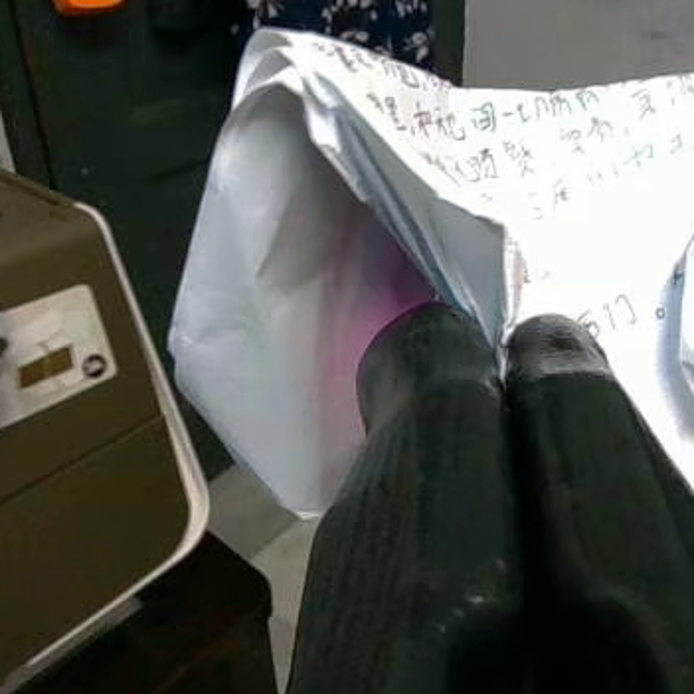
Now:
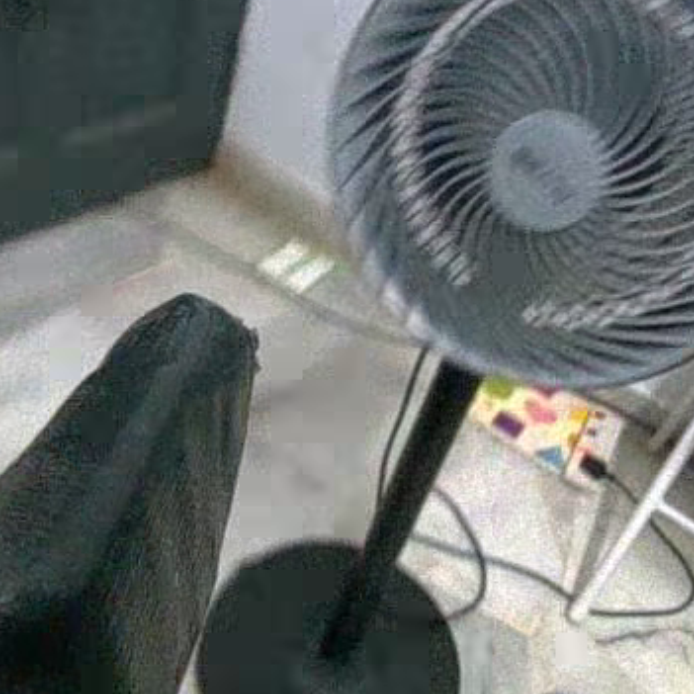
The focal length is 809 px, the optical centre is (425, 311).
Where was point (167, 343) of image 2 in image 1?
on the gripper
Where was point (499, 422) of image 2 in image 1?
out of view
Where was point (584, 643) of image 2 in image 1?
out of view
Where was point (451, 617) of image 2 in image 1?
out of view
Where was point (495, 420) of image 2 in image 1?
out of view
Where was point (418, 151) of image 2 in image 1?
out of view
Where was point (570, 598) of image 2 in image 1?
out of view
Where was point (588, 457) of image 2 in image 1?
out of view
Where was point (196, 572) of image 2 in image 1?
on the gripper
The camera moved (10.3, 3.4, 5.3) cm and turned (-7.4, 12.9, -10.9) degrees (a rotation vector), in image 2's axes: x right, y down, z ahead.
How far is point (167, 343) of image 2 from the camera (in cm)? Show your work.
Match in image 1: it moves with the camera, so can't triangulate
Depth ≈ 8.4 cm
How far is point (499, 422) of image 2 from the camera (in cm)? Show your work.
Match in image 1: out of view, so can't triangulate
Depth ≈ 122.4 cm
